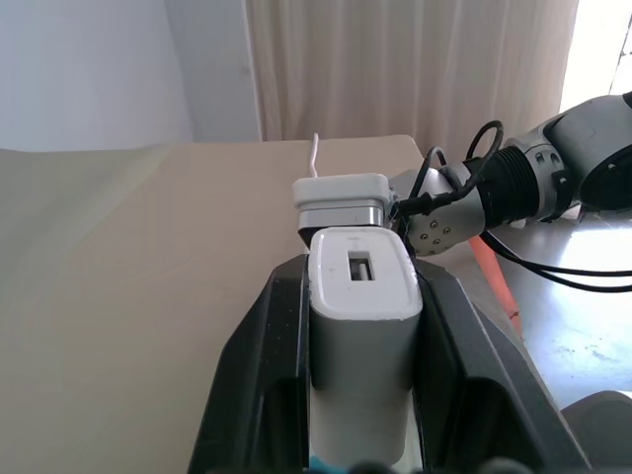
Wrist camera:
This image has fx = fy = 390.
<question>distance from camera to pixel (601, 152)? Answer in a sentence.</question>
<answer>Pixel (601, 152) is at a depth of 25 centimetres.</answer>
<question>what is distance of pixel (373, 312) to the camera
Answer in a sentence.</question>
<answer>Pixel (373, 312) appears at a camera distance of 7 centimetres.</answer>
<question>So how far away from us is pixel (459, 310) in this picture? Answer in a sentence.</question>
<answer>From where the picture was taken, pixel (459, 310) is about 7 centimetres away.</answer>
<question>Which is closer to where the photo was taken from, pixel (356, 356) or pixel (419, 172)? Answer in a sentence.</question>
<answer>Between pixel (419, 172) and pixel (356, 356), the nearer to the camera turns out to be pixel (356, 356).</answer>
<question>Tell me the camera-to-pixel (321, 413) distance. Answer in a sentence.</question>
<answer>The camera is separated from pixel (321, 413) by 8 centimetres.</answer>
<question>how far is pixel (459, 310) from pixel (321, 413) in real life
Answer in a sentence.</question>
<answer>The vector from pixel (321, 413) to pixel (459, 310) has a length of 4 centimetres.</answer>
